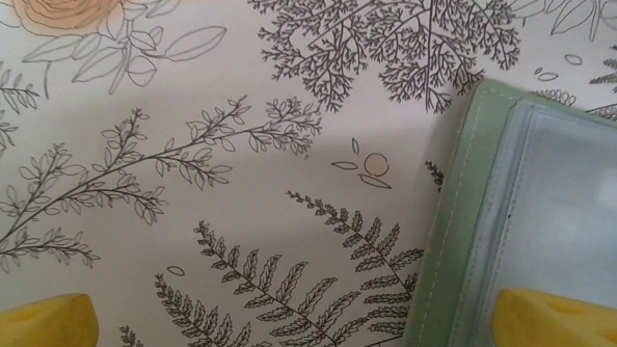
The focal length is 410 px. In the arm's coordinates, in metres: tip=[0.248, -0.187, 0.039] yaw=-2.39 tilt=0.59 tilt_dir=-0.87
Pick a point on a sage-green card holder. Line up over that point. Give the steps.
Sage-green card holder: pixel (449, 265)
Where the gripper would land: (292, 289)
Offset right in the picture ≈ 0.046 m
Offset up in the picture ≈ 0.006 m
Picture right, in the arm's axes = (cos(yaw), sin(yaw)) = (cos(-2.39), sin(-2.39)) = (-0.731, -0.683)
Picture up, in the arm's axes = (-sin(yaw), cos(yaw)) = (0.683, -0.731)
Move = offset right × picture right + offset up × picture up = 0.046 × (-0.731, -0.683) + 0.006 × (0.683, -0.731) = (-0.030, -0.036) m
Goal = tip + move = (0.248, -0.187) + (-0.030, -0.036) = (0.218, -0.223) m
Distance to move = √((-0.030)² + (-0.036)²) = 0.047 m
Lined up before the move (within 0.02 m)? 0.047 ≥ 0.02, so no
